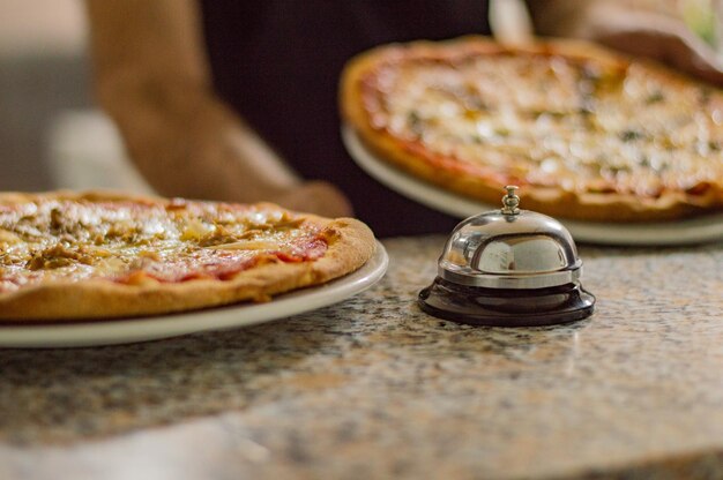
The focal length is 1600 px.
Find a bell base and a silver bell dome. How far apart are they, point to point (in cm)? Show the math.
Bell base: pixel (507, 305), depth ≈ 77.4 cm
Silver bell dome: pixel (511, 249), depth ≈ 76.9 cm
Offset in the image plane ≈ 2.7 cm
Depth offset = 77.4 - 76.9 = 0.5 cm
Distance = √(offset in the image plane² + depth offset²) = √(2.7² + 0.5²) = 2.7 cm
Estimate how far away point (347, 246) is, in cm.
78.0
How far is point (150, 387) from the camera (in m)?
0.691
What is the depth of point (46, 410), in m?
0.668
